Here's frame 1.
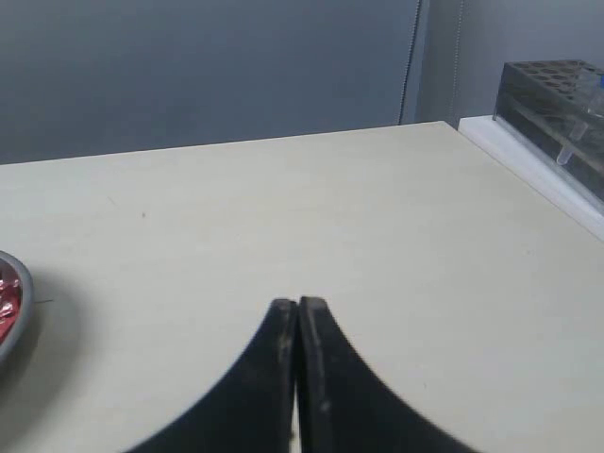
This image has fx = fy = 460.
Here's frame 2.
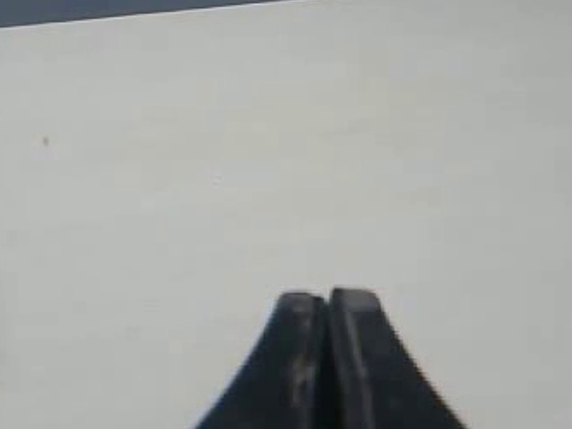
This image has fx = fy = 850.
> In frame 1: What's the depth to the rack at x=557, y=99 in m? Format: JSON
{"answer_m": 0.544}
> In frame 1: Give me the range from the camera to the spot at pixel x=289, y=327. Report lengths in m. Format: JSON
{"answer_m": 0.097}
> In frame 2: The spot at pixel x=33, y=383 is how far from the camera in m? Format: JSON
{"answer_m": 0.372}
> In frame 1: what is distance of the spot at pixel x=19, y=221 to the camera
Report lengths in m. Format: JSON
{"answer_m": 0.509}
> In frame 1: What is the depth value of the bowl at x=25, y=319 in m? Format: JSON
{"answer_m": 0.334}
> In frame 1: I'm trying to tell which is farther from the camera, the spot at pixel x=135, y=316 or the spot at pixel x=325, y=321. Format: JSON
{"answer": "spot at pixel x=135, y=316"}
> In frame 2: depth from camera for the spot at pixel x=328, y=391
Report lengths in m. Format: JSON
{"answer_m": 0.094}
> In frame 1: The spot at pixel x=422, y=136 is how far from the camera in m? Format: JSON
{"answer_m": 0.676}
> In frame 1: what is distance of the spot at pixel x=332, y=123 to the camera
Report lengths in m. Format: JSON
{"answer_m": 1.008}
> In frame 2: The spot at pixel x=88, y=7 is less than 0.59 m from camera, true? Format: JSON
{"answer": false}
